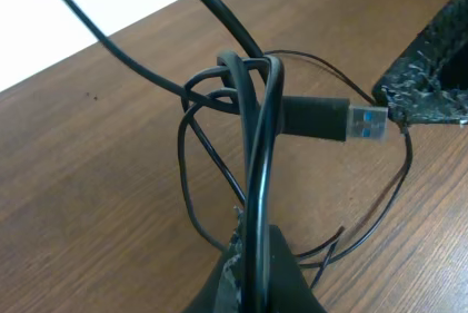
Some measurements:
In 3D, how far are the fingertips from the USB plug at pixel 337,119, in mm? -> Something like 48 mm.
